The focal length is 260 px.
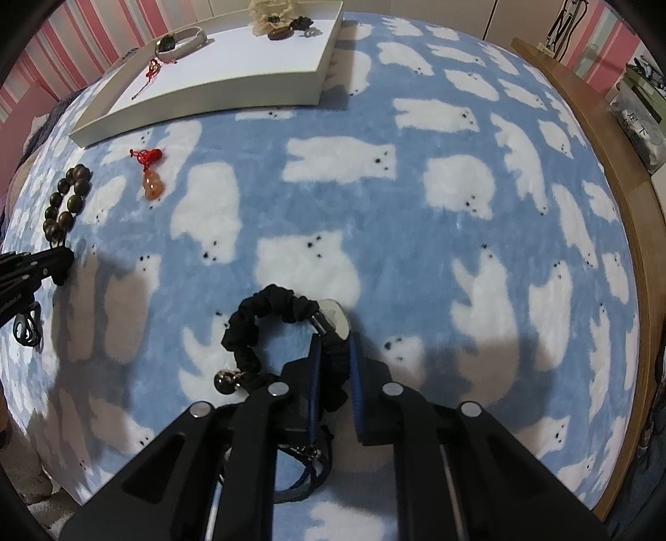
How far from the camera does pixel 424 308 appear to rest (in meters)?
0.132

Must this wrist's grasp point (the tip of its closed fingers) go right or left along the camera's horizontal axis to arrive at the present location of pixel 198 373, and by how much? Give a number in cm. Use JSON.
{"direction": "left", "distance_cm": 7.9}

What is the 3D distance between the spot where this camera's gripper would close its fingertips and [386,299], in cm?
3.6

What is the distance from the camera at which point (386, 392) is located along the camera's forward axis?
0.240 ft

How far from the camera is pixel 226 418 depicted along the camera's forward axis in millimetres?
65

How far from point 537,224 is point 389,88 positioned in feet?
0.550

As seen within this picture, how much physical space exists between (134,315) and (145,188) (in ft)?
0.324

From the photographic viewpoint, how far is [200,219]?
148mm

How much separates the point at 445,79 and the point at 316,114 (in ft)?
0.474

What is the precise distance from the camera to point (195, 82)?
143 millimetres

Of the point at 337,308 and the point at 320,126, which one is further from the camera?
the point at 320,126

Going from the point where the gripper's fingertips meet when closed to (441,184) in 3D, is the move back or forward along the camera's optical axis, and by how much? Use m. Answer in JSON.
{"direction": "forward", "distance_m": 0.023}

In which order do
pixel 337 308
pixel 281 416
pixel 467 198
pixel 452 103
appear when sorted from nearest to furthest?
1. pixel 281 416
2. pixel 337 308
3. pixel 467 198
4. pixel 452 103

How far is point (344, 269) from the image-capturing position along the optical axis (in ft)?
0.455

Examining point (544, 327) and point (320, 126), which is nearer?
point (544, 327)

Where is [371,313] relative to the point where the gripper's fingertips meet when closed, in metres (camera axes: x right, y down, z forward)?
(0.019, -0.015, 0.003)

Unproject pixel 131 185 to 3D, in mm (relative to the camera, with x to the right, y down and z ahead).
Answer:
(-173, -76, 159)

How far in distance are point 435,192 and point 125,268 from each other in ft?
0.725

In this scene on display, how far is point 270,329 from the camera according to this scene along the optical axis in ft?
0.429

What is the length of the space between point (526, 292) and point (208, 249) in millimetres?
205

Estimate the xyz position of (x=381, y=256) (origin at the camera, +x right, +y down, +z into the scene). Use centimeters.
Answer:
(2.6, -0.9, 14.0)

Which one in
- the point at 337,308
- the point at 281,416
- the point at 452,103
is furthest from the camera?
the point at 452,103

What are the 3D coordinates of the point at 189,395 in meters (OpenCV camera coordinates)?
(-0.085, 0.071, 0.120)

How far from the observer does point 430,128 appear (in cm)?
16.5

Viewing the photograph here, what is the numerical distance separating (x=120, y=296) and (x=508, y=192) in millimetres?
291

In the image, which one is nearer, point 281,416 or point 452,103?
point 281,416

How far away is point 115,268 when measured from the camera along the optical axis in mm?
140
